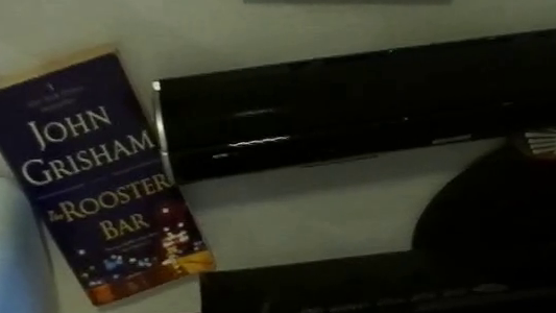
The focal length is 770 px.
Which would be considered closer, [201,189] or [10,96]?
[10,96]

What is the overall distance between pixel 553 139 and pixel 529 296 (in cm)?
14.6

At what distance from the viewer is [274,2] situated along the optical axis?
0.577m

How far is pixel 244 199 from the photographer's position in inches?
25.59

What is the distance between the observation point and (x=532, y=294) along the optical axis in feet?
1.849

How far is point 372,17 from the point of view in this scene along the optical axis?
1.944 feet

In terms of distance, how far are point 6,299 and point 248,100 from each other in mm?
204

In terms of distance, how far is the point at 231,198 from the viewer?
2.128 feet

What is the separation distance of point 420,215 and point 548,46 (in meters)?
0.187

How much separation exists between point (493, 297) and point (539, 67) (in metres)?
0.178

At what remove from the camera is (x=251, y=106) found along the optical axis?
54.8 centimetres

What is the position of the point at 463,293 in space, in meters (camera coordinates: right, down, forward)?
(0.144, 0.106, 0.574)

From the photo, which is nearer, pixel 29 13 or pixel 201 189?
pixel 29 13

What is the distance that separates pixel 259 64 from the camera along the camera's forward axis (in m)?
0.595

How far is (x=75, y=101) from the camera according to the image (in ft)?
1.850

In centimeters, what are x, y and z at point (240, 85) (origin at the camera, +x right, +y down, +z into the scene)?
(-2.5, -5.0, 55.6)

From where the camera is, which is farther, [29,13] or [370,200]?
[370,200]

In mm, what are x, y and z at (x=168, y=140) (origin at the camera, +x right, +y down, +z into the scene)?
(-72, -10, 531)

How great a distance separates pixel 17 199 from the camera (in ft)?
1.927

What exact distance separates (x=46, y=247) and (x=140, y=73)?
0.529 ft

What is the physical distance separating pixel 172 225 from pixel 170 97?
12.3cm
